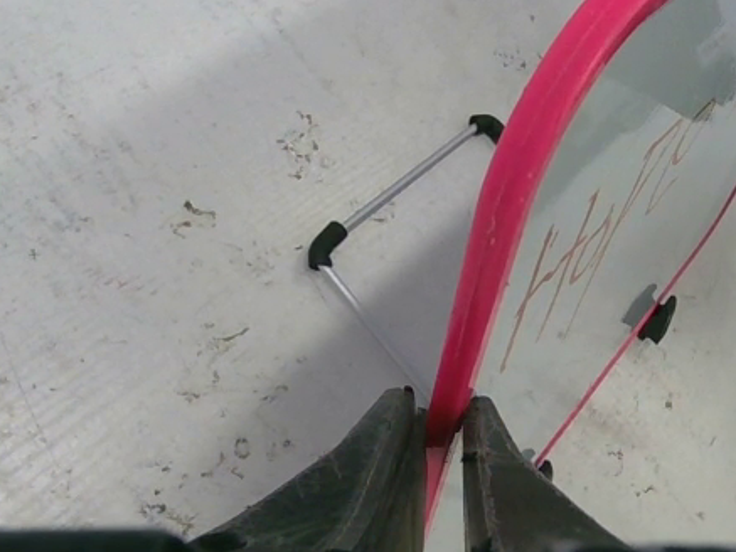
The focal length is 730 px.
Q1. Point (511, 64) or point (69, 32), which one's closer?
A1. point (69, 32)

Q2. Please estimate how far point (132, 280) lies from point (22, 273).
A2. 4.0 cm

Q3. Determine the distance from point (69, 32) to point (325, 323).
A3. 17.2 cm

